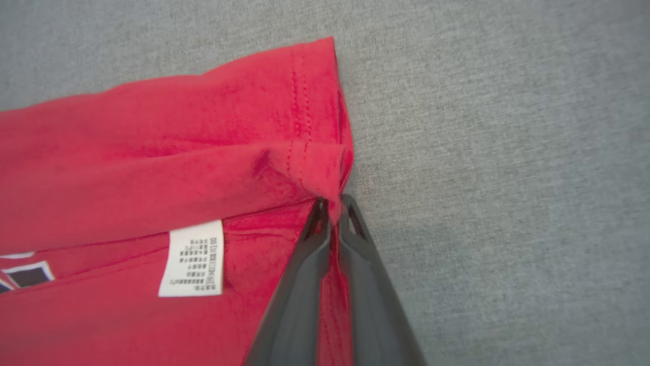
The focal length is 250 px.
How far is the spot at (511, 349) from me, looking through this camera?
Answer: 9.5 centimetres.
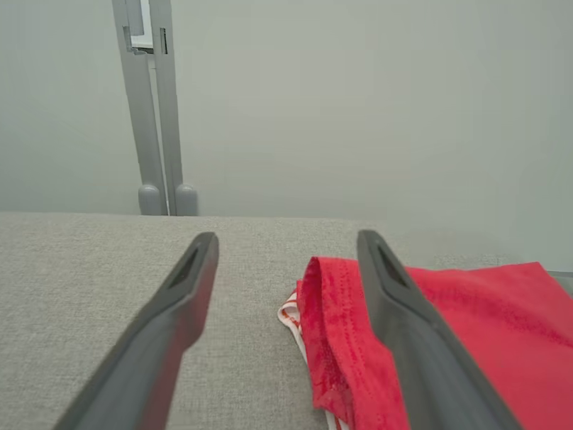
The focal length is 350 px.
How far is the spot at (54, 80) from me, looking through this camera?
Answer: 51.9 centimetres.
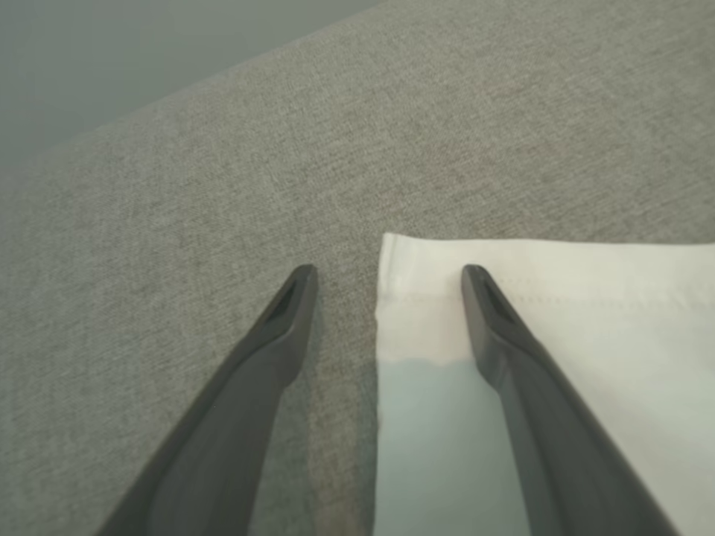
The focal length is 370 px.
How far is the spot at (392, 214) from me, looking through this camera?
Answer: 11.8 centimetres.
